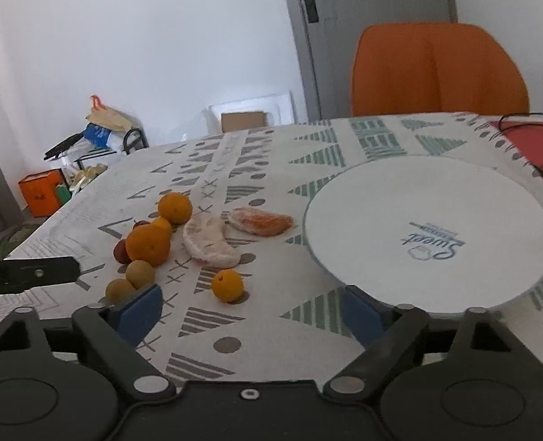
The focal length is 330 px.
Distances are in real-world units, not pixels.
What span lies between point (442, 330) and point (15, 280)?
8.61 inches

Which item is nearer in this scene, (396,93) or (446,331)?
(446,331)

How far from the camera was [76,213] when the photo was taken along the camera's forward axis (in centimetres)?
44.9

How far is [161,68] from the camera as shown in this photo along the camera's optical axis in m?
1.711

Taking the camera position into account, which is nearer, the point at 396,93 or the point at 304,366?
the point at 304,366

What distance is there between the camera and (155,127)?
192.3 centimetres

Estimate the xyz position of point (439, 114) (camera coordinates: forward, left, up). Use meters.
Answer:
(0.524, -0.303, 0.187)

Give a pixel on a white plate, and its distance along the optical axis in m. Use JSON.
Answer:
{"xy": [428, 226], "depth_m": 0.280}

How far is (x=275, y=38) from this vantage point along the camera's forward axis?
155.7 centimetres

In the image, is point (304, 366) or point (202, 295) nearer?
point (304, 366)

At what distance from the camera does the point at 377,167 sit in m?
0.322

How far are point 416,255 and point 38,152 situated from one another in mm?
2741

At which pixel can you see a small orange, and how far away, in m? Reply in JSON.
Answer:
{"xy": [227, 285], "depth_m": 0.252}

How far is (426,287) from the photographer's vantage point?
0.732 ft

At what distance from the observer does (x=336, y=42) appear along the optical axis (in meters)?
1.523

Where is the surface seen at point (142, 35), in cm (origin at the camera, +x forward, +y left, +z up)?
(160.2, 72.9, 106.2)

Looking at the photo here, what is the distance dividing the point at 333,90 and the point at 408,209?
5.040ft

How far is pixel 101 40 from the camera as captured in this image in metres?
1.623

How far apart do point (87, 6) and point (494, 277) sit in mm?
2257
